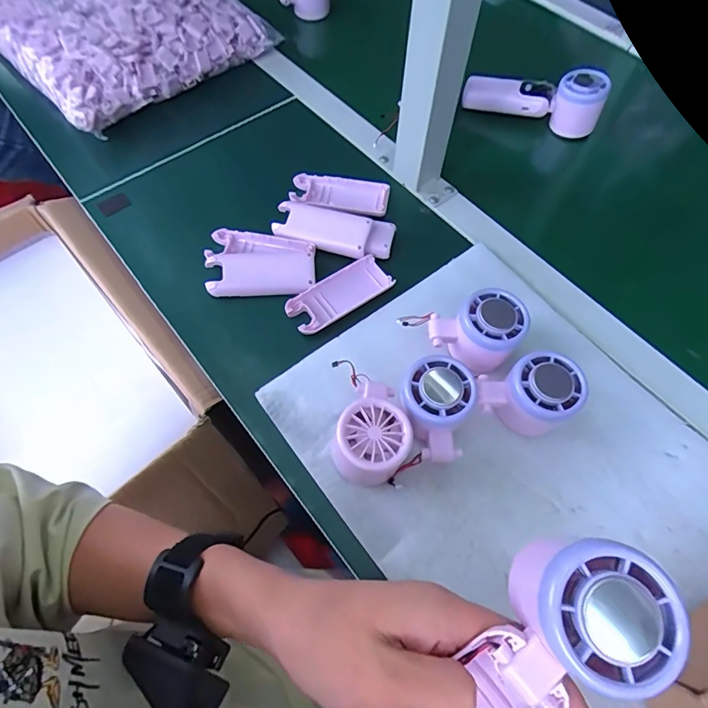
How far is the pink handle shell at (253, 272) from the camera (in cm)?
42.9
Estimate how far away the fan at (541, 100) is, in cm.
53.6
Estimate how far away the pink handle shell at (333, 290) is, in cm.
41.8
